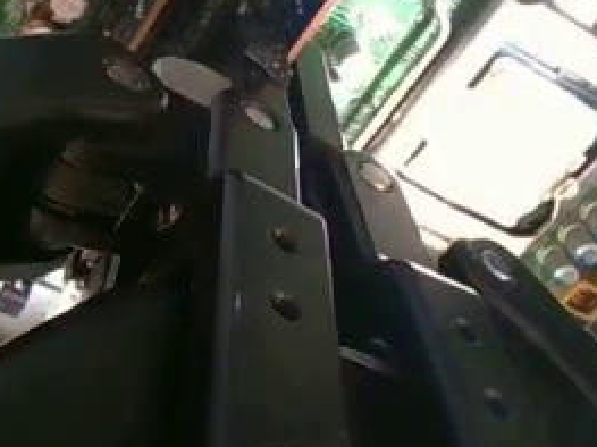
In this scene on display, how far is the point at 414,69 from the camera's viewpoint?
0.180 m

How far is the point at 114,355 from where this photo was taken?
0.259 feet

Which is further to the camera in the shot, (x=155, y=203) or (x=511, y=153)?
(x=511, y=153)

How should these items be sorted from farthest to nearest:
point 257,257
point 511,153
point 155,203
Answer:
point 511,153 > point 155,203 > point 257,257

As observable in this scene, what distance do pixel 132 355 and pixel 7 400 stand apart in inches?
0.53

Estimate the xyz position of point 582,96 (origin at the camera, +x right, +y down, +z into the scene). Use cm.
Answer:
(5.8, -2.6, 18.6)

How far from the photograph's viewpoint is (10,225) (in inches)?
4.03

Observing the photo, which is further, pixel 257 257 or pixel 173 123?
pixel 173 123

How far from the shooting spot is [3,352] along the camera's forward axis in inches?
2.93

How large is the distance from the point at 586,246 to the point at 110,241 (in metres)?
0.133

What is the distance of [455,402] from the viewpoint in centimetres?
8.3

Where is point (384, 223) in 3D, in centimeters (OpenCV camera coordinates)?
(1.1, 0.0, 11.9)

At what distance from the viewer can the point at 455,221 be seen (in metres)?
0.203

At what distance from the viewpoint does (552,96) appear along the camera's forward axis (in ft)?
0.608

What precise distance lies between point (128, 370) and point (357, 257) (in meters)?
0.040

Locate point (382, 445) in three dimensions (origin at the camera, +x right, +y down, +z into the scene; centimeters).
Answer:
(0.7, 2.0, 8.5)

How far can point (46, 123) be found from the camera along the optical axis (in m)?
0.098

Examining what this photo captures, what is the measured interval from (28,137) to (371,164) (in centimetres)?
5.7

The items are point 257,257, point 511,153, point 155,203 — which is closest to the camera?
point 257,257

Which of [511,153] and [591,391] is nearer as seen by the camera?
[591,391]

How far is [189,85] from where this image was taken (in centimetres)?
12.8

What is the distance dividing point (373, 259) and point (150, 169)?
3.0 centimetres
